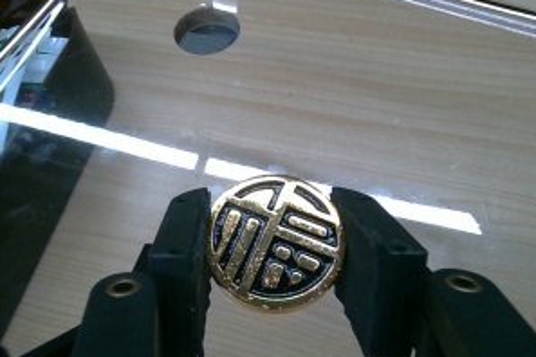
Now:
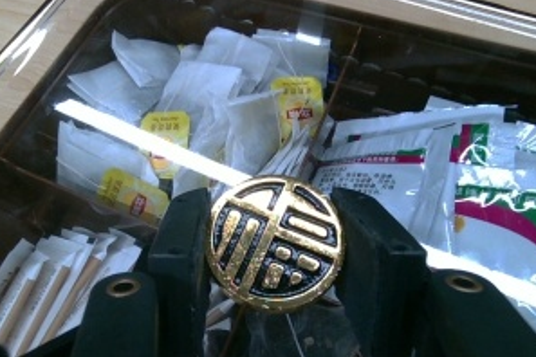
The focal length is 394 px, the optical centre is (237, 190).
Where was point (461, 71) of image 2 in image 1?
[1, 5]
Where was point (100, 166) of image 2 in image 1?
out of view
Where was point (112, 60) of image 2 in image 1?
out of view
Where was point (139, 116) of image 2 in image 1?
out of view
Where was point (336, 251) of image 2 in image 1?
moved
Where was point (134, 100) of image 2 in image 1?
out of view
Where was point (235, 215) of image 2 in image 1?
moved
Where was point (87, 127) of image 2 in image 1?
out of view
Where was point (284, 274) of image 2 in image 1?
moved
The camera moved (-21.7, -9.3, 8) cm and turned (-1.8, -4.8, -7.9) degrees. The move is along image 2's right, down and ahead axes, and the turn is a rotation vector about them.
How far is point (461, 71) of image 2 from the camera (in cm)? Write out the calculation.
Same point in image 1: (1, 5)
Lens distortion: small
With the camera's turn undone = (1, 5) rotated by (1.8, 4.8, 7.9) degrees = (68, -30)
Shift in x = 68 - 461 = -393 px
Pixels from centre = 68 - 237 = -169 px
Depth = (focal length * move right - pixels from centre * move ahead) / shift = (394 * (-21.7) - (-169) * 8) / (-393) = (-8549.8 - (-1352)) / (-393) = -7197.8 / (-393) = 18.3 cm
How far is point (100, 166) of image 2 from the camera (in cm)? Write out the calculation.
Same point in image 1: out of view, so can't triangulate
Estimated depth ≈ 17.9 cm
